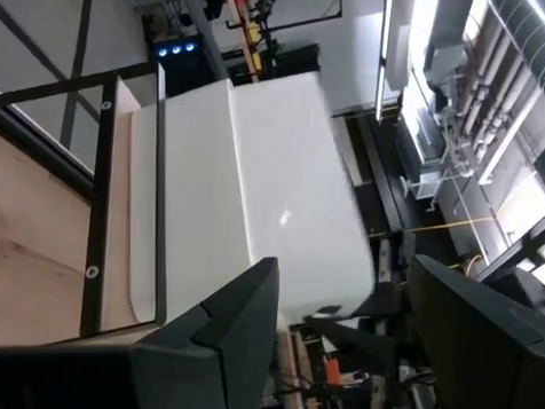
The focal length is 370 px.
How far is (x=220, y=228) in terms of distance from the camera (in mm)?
239

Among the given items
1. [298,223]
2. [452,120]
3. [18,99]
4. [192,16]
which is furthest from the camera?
[452,120]

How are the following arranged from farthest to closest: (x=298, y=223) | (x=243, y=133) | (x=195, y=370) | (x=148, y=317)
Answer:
(x=243, y=133)
(x=298, y=223)
(x=148, y=317)
(x=195, y=370)

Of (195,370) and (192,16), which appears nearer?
(195,370)

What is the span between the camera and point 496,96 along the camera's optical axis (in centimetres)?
340.2

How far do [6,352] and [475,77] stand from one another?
14.309ft

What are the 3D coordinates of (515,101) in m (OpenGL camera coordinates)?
(2.214, 0.941, -3.159)

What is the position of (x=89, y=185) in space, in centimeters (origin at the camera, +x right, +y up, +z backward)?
(-22.0, 2.4, -47.4)

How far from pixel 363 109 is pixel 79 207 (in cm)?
535.1

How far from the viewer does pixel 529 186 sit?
326.0 cm

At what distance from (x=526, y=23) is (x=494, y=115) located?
118.5cm

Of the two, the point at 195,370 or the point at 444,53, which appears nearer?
the point at 195,370

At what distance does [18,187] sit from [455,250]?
5.46 metres

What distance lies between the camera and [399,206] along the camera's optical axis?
5.10m

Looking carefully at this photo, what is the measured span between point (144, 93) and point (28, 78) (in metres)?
1.86

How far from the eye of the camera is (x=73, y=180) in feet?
1.50

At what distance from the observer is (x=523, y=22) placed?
2.42 metres

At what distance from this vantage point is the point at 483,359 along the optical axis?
0.06 m

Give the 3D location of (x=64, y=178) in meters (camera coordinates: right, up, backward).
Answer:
(-0.236, 0.030, -0.448)

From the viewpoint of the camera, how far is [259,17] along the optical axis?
357.0cm

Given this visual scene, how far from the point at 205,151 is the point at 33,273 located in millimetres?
235

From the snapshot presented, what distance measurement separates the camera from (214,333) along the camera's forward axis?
0.06m

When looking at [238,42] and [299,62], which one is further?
[299,62]
